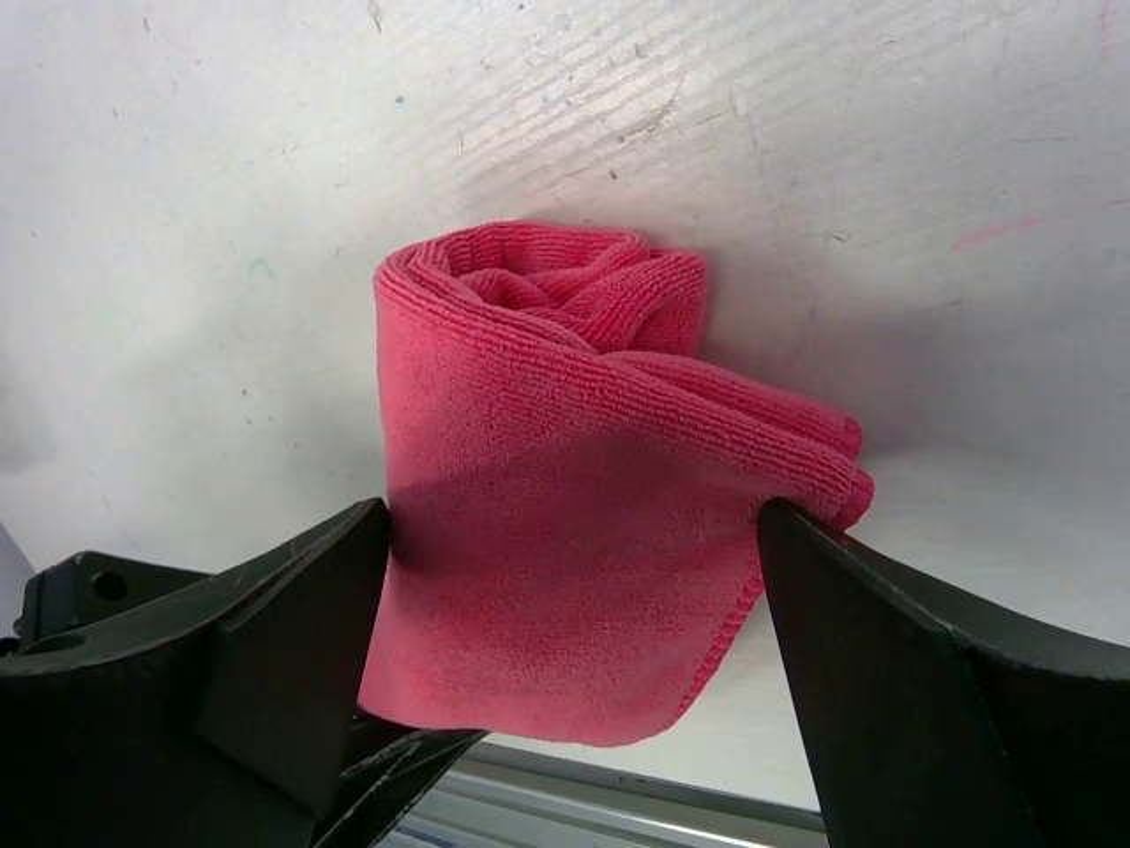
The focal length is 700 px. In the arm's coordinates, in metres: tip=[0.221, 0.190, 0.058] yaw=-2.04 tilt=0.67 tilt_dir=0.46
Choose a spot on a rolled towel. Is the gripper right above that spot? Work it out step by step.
Rolled towel: pixel (565, 460)
Going straight down, the gripper lands at: (572, 518)
Error right in the image ~ 0.004 m
Error up in the image ~ 0.019 m
Image right, in the arm's axes = (cos(yaw), sin(yaw)) = (cos(-2.04), sin(-2.04)) = (-0.452, -0.892)
Image up, in the arm's axes = (-sin(yaw), cos(yaw)) = (0.892, -0.452)
Move = error right * image right + error up * image up = 0.004 * (-0.452, -0.892) + 0.019 * (0.892, -0.452) = (0.015, -0.012) m
New position = tip + move = (0.221, 0.190) + (0.015, -0.012) = (0.236, 0.178) m
Length of the move = sqrt(0.015**2 + (-0.012)**2) = 0.019 m
Lined up (within 0.02 m)? 0.019 < 0.02, so yes
